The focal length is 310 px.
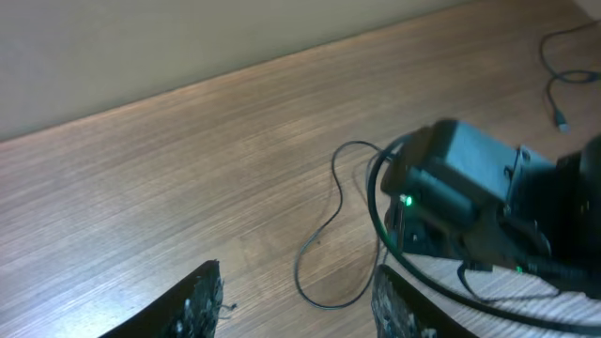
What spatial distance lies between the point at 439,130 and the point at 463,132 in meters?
0.013

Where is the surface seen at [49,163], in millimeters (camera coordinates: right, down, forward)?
(-379, -9, 453)

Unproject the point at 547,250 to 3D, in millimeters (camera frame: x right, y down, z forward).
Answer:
(135, 44, 165)

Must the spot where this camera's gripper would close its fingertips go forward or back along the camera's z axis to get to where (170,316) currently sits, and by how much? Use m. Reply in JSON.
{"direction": "back", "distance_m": 0.035}

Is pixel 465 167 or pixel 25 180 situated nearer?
pixel 465 167

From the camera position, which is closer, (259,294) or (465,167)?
(465,167)

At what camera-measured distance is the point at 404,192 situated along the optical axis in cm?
19.7

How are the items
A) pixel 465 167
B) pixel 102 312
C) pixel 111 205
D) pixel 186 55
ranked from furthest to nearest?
pixel 186 55
pixel 111 205
pixel 102 312
pixel 465 167

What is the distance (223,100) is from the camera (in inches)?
20.81

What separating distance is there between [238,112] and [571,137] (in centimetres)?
63.2

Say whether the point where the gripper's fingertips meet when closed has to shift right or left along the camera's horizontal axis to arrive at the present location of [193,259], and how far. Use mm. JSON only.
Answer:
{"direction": "left", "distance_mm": 147}

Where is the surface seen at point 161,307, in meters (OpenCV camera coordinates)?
(-0.029, 0.029, 0.064)

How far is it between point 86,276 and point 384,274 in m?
0.453

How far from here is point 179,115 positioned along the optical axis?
50.9 cm

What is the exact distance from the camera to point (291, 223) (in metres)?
0.456

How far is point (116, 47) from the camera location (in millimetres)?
427

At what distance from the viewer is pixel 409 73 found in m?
0.599

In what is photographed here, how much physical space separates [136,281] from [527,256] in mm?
430

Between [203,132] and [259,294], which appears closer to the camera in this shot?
[259,294]

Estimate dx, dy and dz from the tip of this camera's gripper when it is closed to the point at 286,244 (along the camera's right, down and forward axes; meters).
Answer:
(-0.019, 0.075, 0.348)

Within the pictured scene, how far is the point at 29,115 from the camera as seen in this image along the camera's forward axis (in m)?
0.454

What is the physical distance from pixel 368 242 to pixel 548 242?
0.301 metres

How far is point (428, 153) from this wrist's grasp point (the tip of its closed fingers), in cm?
12.1

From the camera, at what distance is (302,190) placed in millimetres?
479

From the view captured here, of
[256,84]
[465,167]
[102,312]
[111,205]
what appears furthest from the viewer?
[256,84]

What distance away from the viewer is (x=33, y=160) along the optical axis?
45.3 cm

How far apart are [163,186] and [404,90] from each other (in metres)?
0.458
